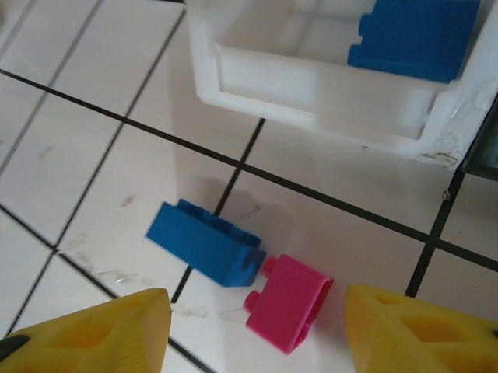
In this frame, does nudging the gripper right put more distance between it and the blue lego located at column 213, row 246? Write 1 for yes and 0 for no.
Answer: 1
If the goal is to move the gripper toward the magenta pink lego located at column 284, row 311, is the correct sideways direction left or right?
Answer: right
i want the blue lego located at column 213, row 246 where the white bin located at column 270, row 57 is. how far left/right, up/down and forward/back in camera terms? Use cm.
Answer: right 2.4cm, up 8.0cm, back 0.2cm
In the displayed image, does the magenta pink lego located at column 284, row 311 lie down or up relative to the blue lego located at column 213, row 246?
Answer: down
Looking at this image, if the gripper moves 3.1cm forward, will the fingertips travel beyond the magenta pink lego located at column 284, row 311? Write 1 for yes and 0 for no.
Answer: 1
